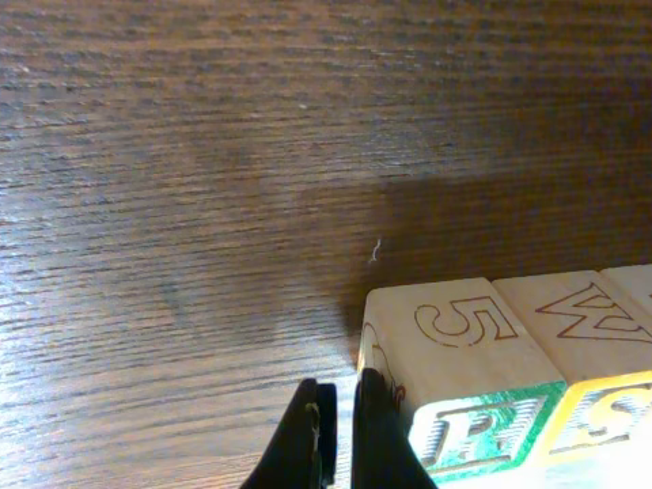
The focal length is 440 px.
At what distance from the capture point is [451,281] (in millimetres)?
100

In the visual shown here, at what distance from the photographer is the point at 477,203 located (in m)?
0.091

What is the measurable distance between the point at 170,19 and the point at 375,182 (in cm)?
4.3

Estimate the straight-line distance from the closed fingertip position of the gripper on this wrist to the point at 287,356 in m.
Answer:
0.016

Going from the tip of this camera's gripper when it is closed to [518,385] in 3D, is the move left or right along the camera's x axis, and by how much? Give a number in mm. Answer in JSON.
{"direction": "right", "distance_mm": 35}

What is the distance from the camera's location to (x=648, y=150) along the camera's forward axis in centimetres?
9.2

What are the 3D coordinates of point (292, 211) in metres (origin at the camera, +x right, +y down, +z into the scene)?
(-0.006, -0.006, 0.083)

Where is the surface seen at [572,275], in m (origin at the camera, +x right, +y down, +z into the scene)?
(0.060, 0.007, 0.107)

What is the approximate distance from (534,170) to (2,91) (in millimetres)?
93

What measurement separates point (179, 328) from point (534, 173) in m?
0.081

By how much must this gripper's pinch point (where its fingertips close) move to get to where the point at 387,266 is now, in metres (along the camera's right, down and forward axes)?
(0.014, -0.029, 0.001)

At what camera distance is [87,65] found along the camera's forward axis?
63mm

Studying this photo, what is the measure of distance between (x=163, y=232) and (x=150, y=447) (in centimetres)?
6.8

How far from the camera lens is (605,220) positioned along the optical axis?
0.332ft

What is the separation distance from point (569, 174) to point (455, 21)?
4.3 cm

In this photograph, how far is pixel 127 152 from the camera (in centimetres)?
7.1

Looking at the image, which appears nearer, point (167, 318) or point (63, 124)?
point (63, 124)

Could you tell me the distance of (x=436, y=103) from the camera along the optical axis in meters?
0.077

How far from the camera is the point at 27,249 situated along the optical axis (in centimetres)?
7.7

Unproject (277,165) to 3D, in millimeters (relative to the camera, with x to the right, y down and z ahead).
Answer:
(-8, -14, 78)

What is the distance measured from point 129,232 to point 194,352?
0.110ft

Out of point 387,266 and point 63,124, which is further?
point 387,266

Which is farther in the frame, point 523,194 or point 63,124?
point 523,194

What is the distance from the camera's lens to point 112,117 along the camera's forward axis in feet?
0.223

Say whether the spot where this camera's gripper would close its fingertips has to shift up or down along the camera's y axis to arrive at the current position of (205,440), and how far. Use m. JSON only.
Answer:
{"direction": "down", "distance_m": 0.019}
